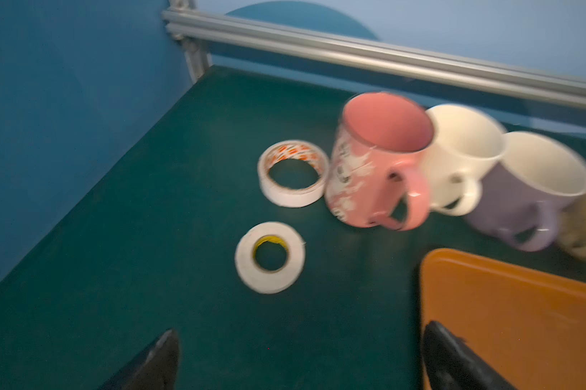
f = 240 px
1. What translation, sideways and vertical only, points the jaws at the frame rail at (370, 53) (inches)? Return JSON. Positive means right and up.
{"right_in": 4.5, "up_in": 4.0}
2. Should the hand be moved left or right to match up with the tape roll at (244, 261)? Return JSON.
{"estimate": "left"}
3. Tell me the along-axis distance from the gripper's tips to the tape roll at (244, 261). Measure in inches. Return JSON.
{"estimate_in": 5.2}
